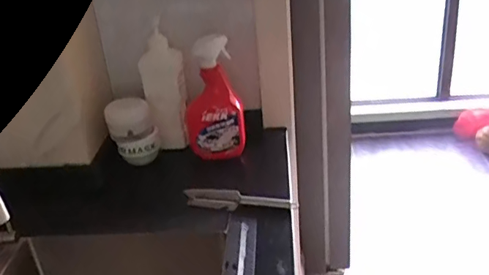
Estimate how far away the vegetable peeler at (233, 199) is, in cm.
87.8
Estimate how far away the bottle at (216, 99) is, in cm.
98.8
